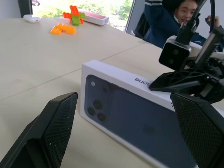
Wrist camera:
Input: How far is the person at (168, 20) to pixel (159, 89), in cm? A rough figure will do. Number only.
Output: 93
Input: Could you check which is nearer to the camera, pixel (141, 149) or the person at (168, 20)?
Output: pixel (141, 149)
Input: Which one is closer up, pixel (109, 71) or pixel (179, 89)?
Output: pixel (179, 89)
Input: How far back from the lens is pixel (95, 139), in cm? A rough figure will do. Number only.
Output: 20
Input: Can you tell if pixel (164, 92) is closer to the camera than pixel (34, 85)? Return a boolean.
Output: true
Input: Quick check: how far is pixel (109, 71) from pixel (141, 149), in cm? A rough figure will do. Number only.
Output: 11
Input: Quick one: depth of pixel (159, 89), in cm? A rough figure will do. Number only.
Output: 15
